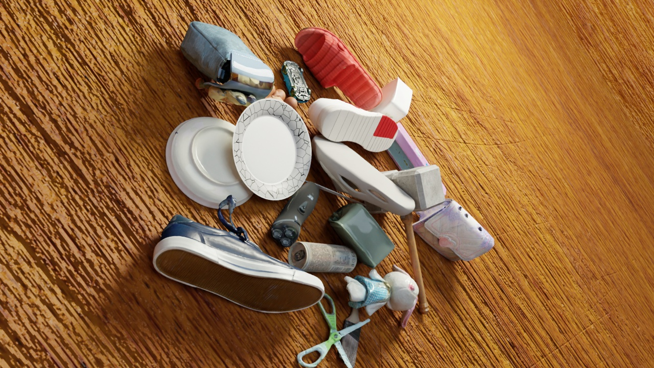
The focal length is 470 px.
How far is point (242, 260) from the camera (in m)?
0.724
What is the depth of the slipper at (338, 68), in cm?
107.3
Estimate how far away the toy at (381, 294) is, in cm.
91.2
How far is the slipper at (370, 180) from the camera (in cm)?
95.7
